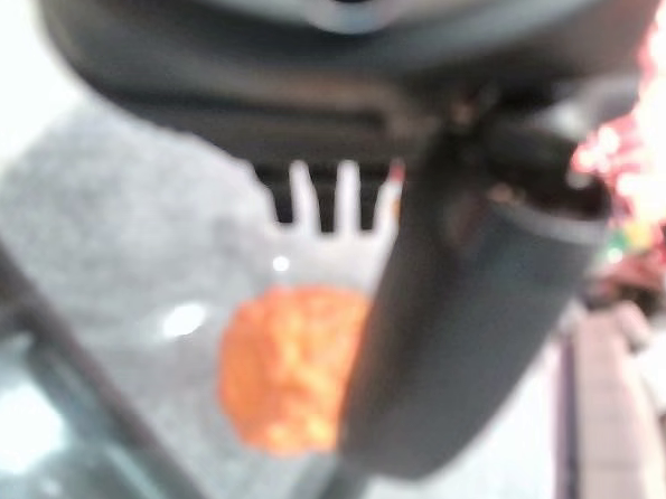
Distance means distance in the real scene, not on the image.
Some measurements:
Tell me the distance between the spot at pixel (x=245, y=347) and the spot at pixel (x=555, y=233). Round it. Spell it out.
Fifteen centimetres
Tell me the distance between the spot at pixel (x=402, y=317) and the spot at pixel (x=475, y=393). Round it. Spell it out.
Two centimetres
Tell me the distance between the spot at pixel (x=275, y=189) and the spot at pixel (x=488, y=298). Round it. Spell it out.
Eleven centimetres
So how far away from us is the spot at pixel (x=475, y=393) in this picture? Round it. Spell it out.
Six centimetres
The spot at pixel (x=566, y=138) and the spot at pixel (x=275, y=189): which of them is farther from the lens?
The spot at pixel (x=275, y=189)
So how far away from us is the spot at pixel (x=555, y=233) in this picture? Round it. Spell it out.
Four centimetres
What is the depth value of the spot at pixel (x=245, y=347)? Round it. Spell it out.
Seventeen centimetres
How far off is the spot at pixel (x=488, y=298) from whoever took this picture? Round it. Spell it out.
Five centimetres
